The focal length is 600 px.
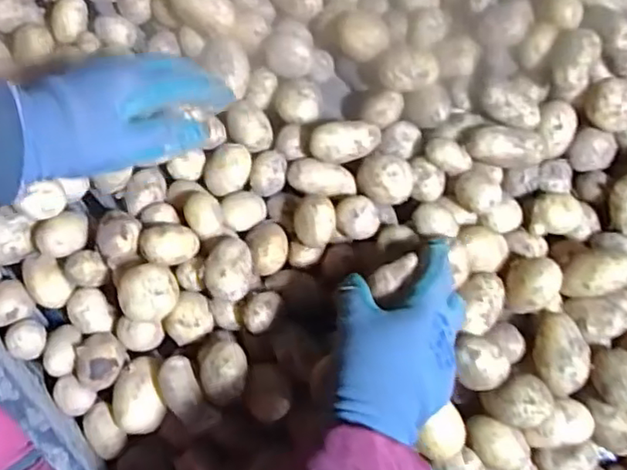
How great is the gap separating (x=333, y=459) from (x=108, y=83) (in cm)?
28.1

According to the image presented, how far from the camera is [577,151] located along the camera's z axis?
0.57 metres

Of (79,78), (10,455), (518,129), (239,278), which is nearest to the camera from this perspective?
(10,455)

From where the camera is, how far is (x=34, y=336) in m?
0.52

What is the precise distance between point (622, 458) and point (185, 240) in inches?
16.96

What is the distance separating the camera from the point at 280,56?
0.57 metres

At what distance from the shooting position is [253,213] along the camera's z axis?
0.55 metres

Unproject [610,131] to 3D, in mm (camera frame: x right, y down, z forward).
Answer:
(278, -96, 563)

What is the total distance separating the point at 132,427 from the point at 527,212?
1.325 feet

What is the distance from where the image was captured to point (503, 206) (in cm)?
55.9

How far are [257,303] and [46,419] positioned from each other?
0.630ft

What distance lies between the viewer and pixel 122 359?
513 millimetres

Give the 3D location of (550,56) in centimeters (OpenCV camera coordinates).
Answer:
(22.1, -16.7, 56.2)

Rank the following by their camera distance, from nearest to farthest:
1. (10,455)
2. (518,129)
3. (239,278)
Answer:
(10,455) → (239,278) → (518,129)

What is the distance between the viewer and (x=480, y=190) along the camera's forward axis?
1.731 feet

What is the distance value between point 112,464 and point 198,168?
0.878 feet

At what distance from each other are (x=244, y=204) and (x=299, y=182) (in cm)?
5.5

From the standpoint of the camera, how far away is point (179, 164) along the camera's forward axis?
1.831 feet

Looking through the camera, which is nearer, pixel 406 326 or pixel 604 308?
pixel 406 326

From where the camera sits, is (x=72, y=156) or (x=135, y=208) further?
(x=135, y=208)

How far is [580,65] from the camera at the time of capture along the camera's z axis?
1.760 ft

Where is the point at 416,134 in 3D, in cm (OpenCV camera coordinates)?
(9.7, -9.4, 56.8)

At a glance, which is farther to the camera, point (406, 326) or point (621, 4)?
point (621, 4)
